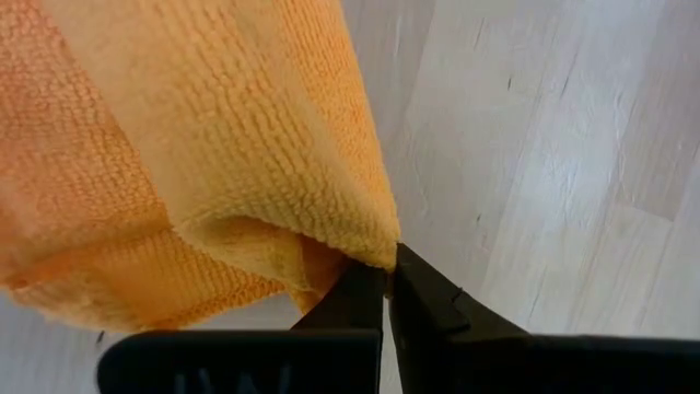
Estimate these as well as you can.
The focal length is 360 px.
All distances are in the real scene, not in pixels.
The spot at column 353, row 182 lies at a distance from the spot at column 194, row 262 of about 50 millimetres.
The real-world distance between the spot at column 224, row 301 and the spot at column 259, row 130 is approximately 53 millimetres.
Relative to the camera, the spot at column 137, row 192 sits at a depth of 91 millimetres.
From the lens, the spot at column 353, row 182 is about 91 millimetres away.
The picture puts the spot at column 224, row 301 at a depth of 103 millimetres.
